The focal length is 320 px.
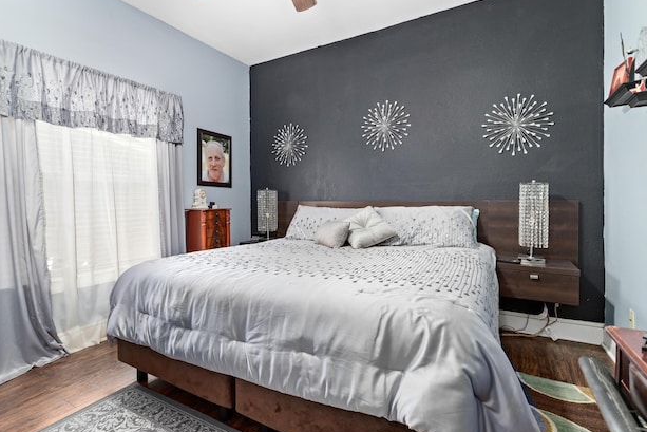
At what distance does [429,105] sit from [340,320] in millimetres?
2722

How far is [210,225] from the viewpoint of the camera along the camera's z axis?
11.4ft

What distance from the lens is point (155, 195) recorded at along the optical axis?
3.15m

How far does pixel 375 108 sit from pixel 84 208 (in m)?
2.93

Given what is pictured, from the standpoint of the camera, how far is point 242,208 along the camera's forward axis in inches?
169

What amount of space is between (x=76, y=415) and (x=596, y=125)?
4.07m

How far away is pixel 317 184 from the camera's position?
394 centimetres

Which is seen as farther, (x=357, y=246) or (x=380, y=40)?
(x=380, y=40)

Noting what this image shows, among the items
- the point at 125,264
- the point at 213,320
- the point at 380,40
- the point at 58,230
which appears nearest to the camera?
the point at 213,320

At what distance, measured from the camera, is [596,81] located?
2.63 meters

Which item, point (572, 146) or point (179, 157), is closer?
point (572, 146)

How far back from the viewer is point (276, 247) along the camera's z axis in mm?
2740

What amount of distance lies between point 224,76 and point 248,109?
0.54 meters

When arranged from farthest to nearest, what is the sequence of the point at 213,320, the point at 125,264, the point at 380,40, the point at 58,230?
1. the point at 380,40
2. the point at 125,264
3. the point at 58,230
4. the point at 213,320

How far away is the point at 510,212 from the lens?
287 centimetres

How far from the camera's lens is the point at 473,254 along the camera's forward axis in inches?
90.6

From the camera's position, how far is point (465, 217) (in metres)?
2.79

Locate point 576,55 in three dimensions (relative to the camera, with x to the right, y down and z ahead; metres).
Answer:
(2.08, -1.32, 2.68)

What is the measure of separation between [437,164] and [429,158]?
10 centimetres

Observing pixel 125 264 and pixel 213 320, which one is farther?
pixel 125 264

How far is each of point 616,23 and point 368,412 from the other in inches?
121

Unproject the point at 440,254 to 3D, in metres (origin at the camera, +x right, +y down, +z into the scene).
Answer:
(0.82, 0.27, 2.26)

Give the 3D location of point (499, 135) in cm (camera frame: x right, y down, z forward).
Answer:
(160, -73, 295)
